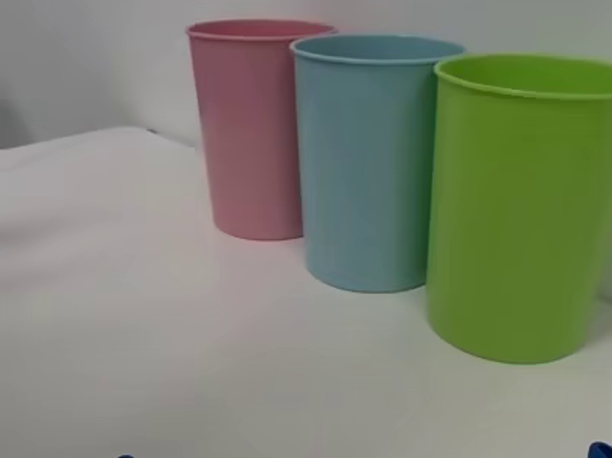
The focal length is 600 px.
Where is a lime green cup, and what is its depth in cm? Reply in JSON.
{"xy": [529, 183], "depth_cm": 42.4}
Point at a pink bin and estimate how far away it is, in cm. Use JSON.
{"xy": [244, 85], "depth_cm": 60.2}
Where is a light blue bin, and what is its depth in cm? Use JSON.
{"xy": [366, 122], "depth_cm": 50.9}
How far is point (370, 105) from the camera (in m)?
0.500
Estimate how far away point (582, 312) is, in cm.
49.8
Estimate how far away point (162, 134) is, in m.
1.044
